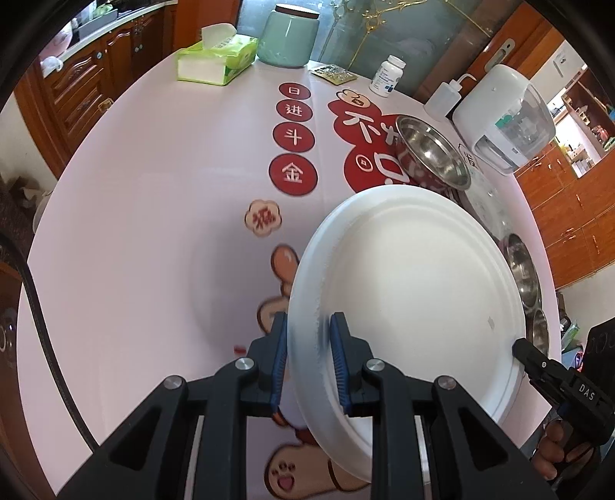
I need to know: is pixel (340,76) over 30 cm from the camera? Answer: Yes
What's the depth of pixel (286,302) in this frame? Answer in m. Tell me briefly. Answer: The distance between the lens and pixel (286,302) is 0.198 m.
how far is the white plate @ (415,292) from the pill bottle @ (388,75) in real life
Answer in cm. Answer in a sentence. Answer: The pill bottle @ (388,75) and the white plate @ (415,292) are 47.4 cm apart.
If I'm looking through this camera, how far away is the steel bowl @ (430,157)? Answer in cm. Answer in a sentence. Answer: The distance between the lens and the steel bowl @ (430,157) is 34.3 cm.
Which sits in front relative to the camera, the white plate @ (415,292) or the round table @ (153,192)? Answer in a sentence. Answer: Of the round table @ (153,192) and the white plate @ (415,292), the one nearer the lens is the white plate.
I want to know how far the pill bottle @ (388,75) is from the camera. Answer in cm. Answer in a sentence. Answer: The pill bottle @ (388,75) appears at a camera distance of 36.5 cm.
